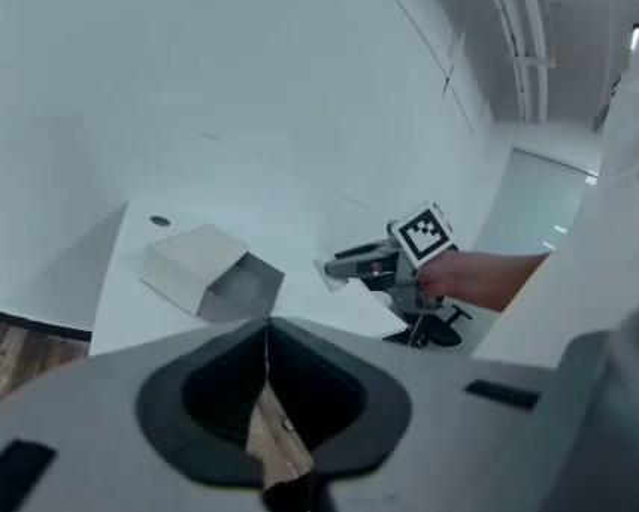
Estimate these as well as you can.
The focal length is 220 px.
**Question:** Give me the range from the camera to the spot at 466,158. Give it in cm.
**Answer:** 184.1 cm

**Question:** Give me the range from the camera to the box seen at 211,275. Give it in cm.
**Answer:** 37.8 cm

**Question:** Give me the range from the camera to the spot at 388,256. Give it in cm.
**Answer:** 33.6 cm

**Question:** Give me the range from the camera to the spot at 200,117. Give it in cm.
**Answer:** 56.2 cm

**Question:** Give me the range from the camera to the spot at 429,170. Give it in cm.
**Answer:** 150.0 cm

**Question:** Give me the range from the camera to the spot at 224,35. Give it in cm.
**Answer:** 45.6 cm

